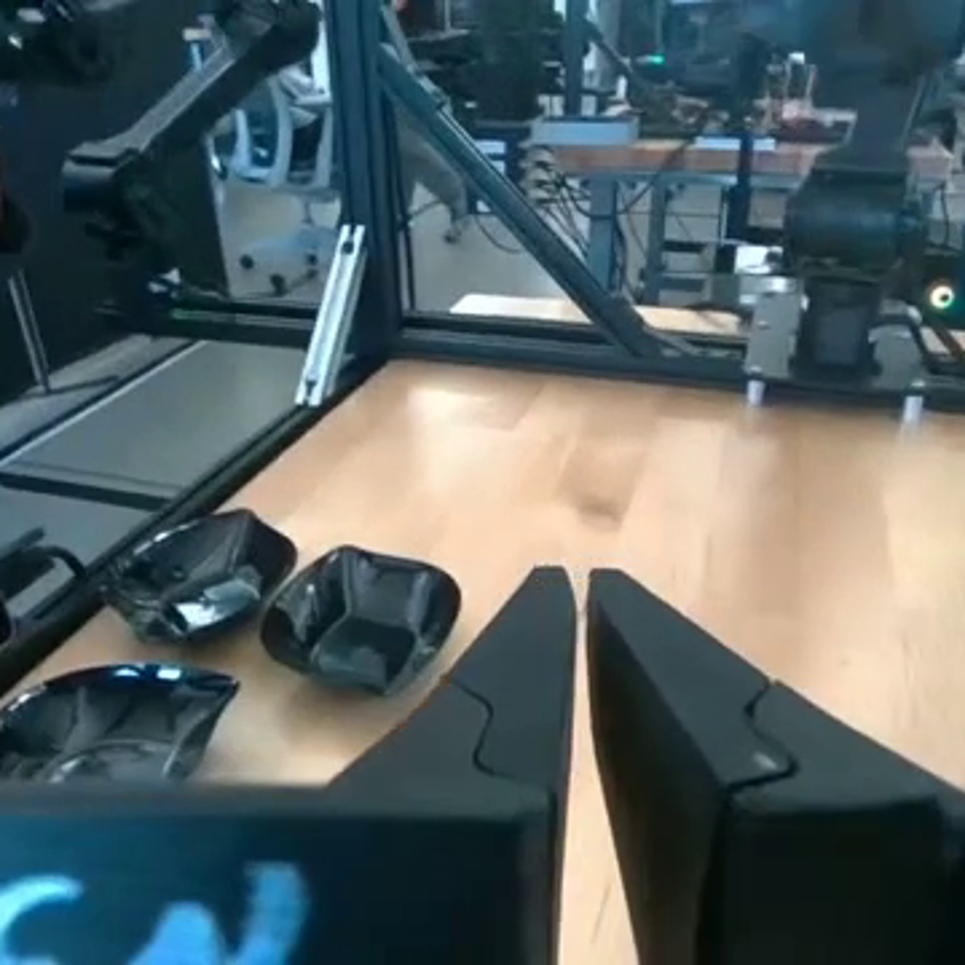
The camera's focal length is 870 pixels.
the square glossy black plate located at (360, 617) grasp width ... 7.7 centimeters.
